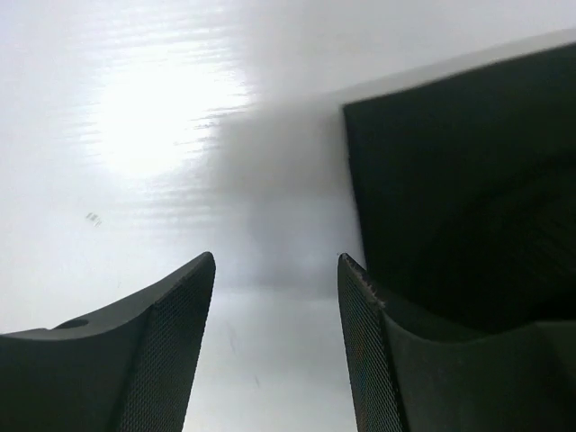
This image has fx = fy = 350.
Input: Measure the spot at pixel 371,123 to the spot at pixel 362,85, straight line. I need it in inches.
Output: Straight line: 0.7 inches.
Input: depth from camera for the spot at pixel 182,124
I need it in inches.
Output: About 6.5 inches.
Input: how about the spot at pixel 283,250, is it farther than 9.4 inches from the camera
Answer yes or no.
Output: no
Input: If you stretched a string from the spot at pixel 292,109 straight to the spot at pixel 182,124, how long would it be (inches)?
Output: Just about 2.0 inches.
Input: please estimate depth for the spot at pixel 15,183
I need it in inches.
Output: That's 6.8 inches.
